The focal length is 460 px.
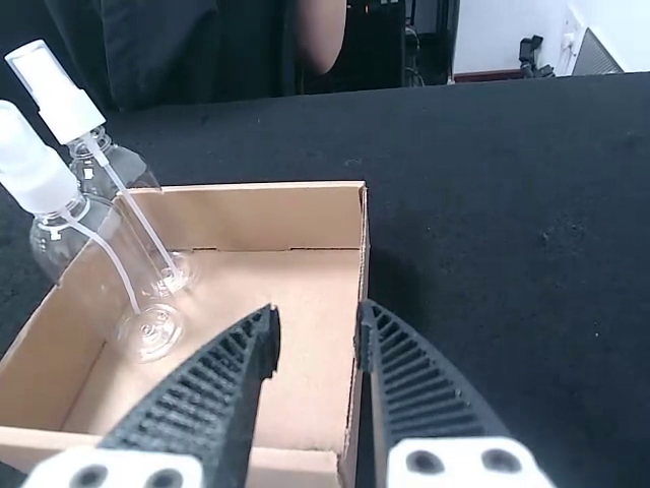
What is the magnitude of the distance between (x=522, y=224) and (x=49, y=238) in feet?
0.97

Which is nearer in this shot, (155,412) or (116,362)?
(155,412)

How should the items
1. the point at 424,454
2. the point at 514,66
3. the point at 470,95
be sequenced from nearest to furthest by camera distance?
1. the point at 424,454
2. the point at 470,95
3. the point at 514,66

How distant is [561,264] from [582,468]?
12.9 cm

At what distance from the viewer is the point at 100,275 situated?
0.25 m

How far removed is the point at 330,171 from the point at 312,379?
200mm

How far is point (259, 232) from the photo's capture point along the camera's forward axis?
32.1cm

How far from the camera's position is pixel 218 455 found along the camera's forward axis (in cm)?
8.1

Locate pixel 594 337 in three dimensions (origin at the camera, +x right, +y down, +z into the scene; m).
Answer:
(0.151, 0.053, 0.265)

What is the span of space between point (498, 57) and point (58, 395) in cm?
176.0

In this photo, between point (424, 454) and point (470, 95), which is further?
point (470, 95)

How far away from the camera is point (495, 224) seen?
13.18 inches

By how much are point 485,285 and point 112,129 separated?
1.414 feet

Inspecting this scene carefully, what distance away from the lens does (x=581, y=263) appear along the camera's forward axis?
300 mm

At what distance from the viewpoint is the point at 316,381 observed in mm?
264

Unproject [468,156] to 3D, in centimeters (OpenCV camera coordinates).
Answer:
(11.6, -7.5, 39.2)

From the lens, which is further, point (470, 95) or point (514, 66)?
point (514, 66)

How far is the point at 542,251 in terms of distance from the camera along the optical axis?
31.2 centimetres

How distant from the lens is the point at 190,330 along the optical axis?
0.970ft

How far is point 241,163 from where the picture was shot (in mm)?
431

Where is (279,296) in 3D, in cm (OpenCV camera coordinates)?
(-3.5, 3.5, 30.6)

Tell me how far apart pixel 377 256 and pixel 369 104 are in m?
0.20

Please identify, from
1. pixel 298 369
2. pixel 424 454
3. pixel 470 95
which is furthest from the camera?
pixel 470 95
